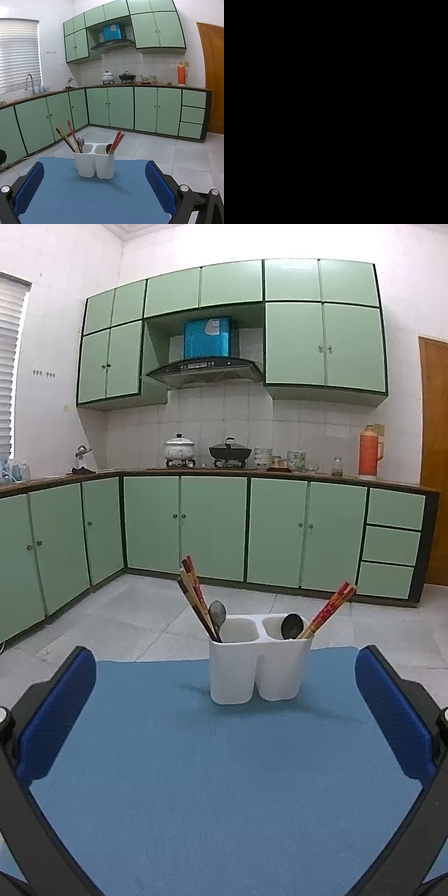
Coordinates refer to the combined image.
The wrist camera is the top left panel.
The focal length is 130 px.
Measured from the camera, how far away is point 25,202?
0.06 metres

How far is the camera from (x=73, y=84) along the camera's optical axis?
272.5cm

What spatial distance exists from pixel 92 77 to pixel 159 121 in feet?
5.88

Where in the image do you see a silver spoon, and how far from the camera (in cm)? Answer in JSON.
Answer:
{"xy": [81, 142], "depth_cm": 47.1}

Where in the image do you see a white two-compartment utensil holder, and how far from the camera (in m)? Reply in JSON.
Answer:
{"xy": [94, 160], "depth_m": 0.416}

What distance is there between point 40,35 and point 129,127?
243.1 cm

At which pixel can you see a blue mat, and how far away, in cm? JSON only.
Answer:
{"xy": [92, 204], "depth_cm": 32.1}

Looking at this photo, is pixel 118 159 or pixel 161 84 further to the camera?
pixel 161 84

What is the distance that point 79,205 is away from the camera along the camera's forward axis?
310mm

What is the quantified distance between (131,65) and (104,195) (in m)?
2.36

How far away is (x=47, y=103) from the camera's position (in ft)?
5.26

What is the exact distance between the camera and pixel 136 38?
5.676 feet

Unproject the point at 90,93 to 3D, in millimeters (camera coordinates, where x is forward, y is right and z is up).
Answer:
(2313, -395, 352)

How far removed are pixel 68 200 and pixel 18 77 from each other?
2.08m

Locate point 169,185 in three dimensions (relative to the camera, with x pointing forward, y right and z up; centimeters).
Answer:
(7.9, 4.7, -5.5)

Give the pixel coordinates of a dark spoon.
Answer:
(108,148)

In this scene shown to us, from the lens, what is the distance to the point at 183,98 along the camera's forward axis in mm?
1565

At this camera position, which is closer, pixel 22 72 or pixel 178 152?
pixel 178 152

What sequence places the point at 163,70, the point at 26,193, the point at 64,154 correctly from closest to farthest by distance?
the point at 26,193 < the point at 64,154 < the point at 163,70

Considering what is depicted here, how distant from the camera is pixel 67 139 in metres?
0.41

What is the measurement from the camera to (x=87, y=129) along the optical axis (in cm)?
235.1
